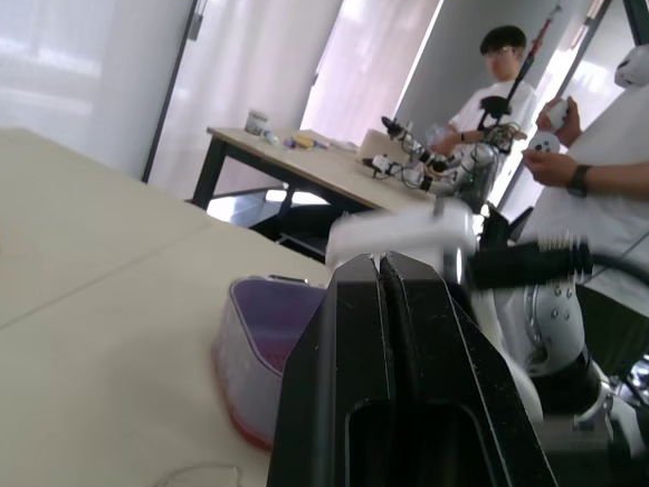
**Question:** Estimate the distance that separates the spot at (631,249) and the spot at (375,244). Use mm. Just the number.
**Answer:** 984

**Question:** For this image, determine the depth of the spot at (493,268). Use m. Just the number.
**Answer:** 0.134

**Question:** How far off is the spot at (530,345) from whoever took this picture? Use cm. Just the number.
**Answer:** 24.5

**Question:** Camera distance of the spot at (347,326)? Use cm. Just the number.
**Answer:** 6.5

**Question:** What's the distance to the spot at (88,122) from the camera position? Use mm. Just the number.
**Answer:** 1083

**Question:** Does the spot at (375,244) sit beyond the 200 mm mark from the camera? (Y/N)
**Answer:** N.

